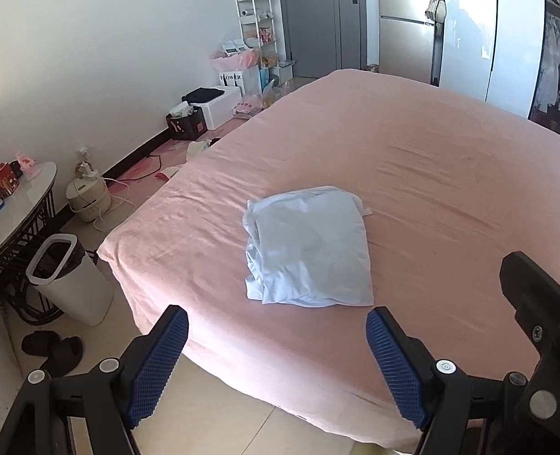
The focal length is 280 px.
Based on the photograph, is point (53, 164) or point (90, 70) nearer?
point (53, 164)

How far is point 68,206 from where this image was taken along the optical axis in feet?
4.607

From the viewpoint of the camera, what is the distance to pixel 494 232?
1.623 feet

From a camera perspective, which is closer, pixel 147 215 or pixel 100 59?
pixel 147 215

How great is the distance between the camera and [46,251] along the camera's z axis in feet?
2.811

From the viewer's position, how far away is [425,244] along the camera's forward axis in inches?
19.41

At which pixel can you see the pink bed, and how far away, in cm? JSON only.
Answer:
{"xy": [461, 176], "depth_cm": 63.5}

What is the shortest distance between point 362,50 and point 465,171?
2.283 meters

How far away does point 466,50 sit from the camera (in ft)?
4.553

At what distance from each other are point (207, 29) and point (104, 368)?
8.100ft

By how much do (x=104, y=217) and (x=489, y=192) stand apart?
1.790 meters

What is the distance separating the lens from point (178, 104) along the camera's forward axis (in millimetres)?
1920

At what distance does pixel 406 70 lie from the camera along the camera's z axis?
1.829 meters

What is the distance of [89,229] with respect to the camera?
4.463ft

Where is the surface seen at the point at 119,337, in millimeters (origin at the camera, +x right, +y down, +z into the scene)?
(-635, 433, 921)

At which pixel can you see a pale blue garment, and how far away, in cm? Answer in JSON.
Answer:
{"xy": [309, 248], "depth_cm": 43.1}

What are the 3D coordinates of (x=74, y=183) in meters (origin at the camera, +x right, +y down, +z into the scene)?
(-1.211, -0.268, 1.325)

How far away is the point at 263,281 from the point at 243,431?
0.637 meters

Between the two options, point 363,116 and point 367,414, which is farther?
point 363,116
